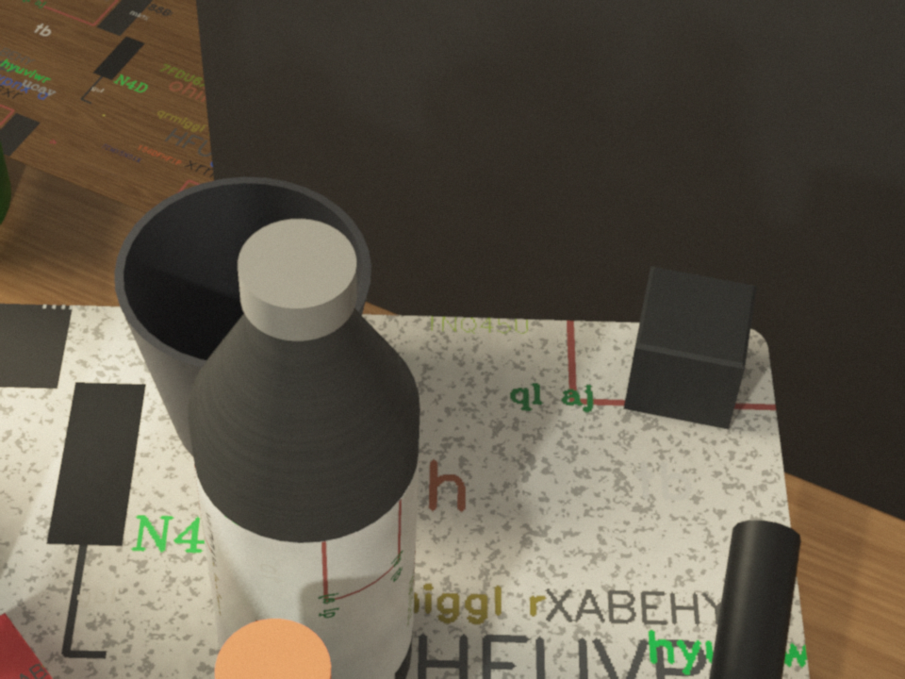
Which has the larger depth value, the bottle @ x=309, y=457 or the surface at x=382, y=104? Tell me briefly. The surface at x=382, y=104 is further.
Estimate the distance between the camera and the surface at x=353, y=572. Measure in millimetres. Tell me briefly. It's about 516mm away.
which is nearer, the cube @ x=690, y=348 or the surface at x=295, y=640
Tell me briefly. The surface at x=295, y=640 is closest.
